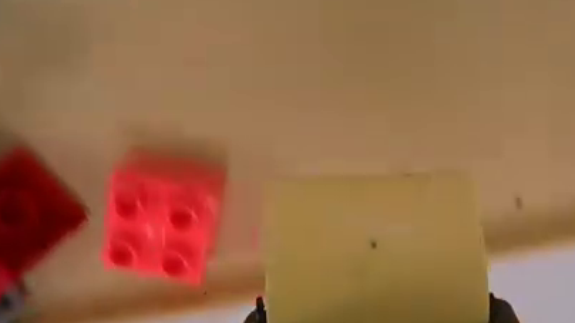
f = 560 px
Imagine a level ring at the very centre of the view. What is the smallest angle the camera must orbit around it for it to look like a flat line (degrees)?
72°
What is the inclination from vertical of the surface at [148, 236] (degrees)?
88°
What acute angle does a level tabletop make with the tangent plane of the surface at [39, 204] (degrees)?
35°
